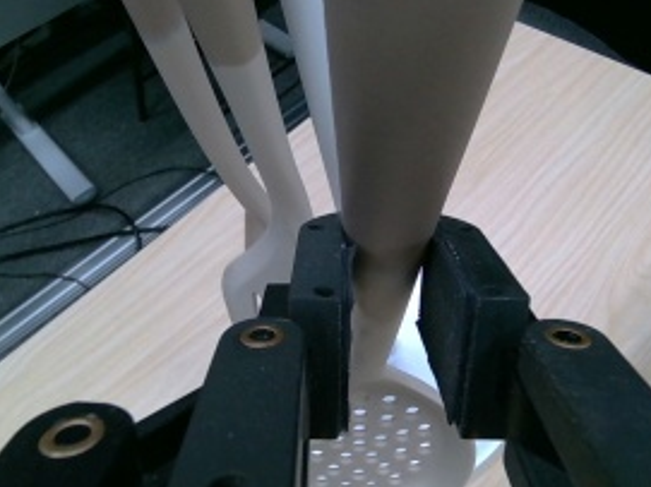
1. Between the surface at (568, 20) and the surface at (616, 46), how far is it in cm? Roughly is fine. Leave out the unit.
16
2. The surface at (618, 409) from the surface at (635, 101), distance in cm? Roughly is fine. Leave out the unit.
56
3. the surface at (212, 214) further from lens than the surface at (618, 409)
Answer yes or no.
yes
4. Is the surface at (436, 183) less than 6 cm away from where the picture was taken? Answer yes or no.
no
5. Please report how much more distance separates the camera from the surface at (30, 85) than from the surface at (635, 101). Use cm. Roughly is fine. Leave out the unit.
121
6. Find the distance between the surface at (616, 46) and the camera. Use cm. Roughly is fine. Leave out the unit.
131
